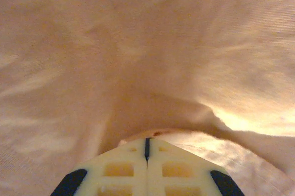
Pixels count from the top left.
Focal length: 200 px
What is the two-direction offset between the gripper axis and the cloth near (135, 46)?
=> 0.6 cm to the left; 3.8 cm up
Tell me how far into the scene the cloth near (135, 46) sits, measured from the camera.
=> 9.7 cm
